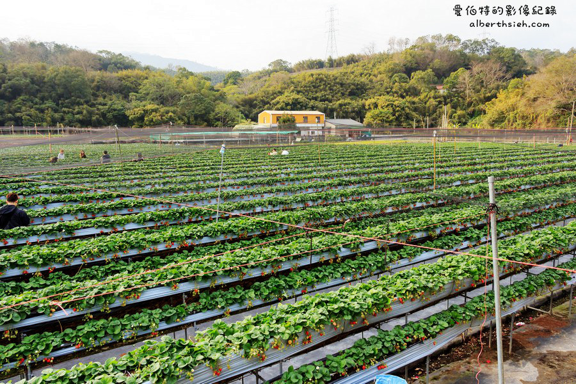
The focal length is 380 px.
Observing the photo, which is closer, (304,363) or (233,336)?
(233,336)

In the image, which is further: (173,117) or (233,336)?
(173,117)

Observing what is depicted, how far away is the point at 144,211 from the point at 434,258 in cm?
904

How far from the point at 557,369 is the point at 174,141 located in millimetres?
37951

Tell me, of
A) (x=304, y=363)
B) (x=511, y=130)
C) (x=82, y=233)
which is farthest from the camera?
(x=511, y=130)

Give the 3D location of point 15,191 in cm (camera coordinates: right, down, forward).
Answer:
(-1053, -4, 1462)

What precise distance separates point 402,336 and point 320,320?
1.42m

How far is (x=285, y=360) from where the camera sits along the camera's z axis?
16.9ft

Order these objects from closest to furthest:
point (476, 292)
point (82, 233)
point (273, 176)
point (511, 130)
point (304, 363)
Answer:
point (304, 363) → point (476, 292) → point (82, 233) → point (273, 176) → point (511, 130)

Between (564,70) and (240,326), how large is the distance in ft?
200

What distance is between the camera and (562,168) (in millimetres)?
22484

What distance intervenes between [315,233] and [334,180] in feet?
25.4

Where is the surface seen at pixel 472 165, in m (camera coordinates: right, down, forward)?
(11.44, -1.65, 23.56)

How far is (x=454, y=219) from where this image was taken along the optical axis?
9891 millimetres

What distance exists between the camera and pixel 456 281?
648cm

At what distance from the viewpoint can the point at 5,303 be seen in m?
5.37

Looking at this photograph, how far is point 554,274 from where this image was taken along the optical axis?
734cm

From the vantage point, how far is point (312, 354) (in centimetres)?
627

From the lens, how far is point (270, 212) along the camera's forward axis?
12.5 m

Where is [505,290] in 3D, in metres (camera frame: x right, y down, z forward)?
(3.90, 1.76, 6.79)

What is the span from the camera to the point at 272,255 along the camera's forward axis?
7270 mm

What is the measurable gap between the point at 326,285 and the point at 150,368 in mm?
3950

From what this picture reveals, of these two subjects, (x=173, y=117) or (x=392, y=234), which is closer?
(x=392, y=234)
